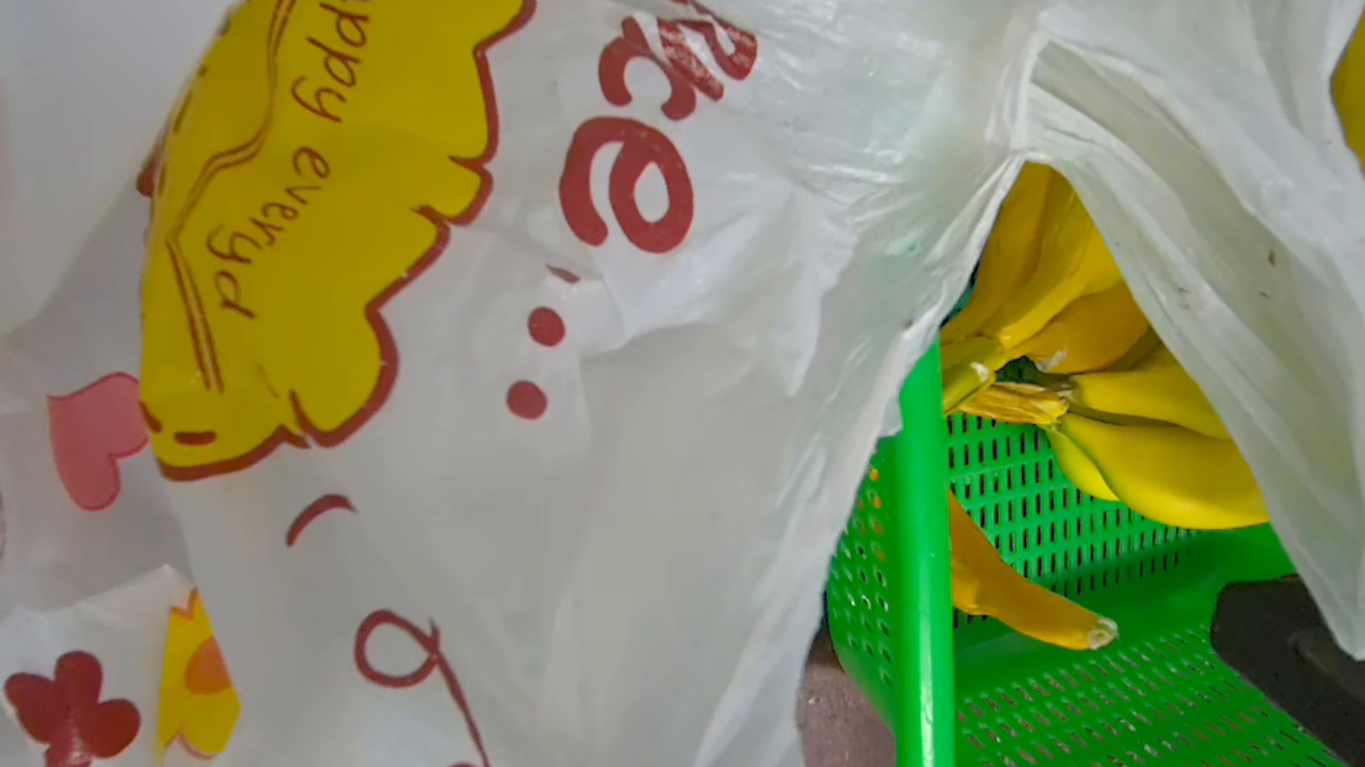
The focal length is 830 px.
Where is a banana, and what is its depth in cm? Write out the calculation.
Location: (1183, 475)
Opposite edges: (1147, 516), (1170, 424)
Size in pixels = sqrt((1170 - 1147)**2 + (516 - 424)**2) = 95 px
Actual size ~ 2.8 cm
Depth = focal length * actual size / size in pixels = 830 * 2.8 / 95 = 24.5 cm
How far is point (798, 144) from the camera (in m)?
0.127
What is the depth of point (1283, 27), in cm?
13.0
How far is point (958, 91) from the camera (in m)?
0.132
